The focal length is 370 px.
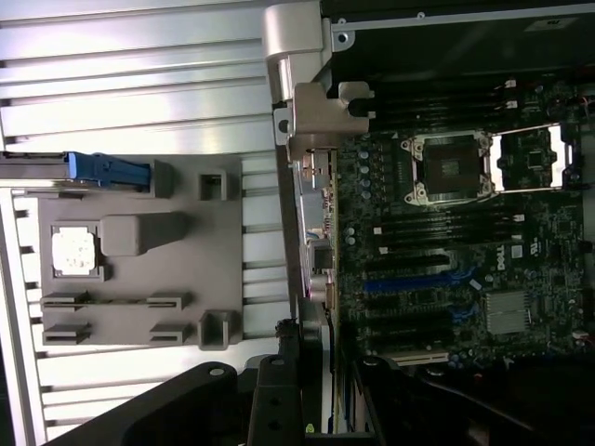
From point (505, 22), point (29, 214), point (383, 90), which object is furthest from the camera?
point (29, 214)

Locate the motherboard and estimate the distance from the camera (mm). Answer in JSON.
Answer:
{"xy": [464, 233], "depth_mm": 384}

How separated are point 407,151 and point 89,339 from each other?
0.40m

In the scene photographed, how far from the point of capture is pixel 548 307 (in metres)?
0.39

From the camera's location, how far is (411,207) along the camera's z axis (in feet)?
1.25

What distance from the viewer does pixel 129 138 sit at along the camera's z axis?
392 millimetres

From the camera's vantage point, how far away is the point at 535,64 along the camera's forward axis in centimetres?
35.7

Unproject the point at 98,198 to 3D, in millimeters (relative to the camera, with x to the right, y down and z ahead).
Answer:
(-212, -31, 388)

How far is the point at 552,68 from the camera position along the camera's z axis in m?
0.37

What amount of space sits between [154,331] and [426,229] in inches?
11.94

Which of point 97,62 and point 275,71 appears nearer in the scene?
point 275,71

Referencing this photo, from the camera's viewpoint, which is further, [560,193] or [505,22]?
[560,193]

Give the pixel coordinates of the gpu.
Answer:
(312, 224)

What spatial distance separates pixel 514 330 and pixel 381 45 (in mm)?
323

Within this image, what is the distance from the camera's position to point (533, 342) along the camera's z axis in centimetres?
39.6

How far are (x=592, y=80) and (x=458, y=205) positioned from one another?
195 mm

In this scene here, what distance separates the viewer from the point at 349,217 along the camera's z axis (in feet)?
1.26

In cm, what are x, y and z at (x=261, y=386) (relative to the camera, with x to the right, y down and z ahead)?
(-0.9, 4.1, 9.3)

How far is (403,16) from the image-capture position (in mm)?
226
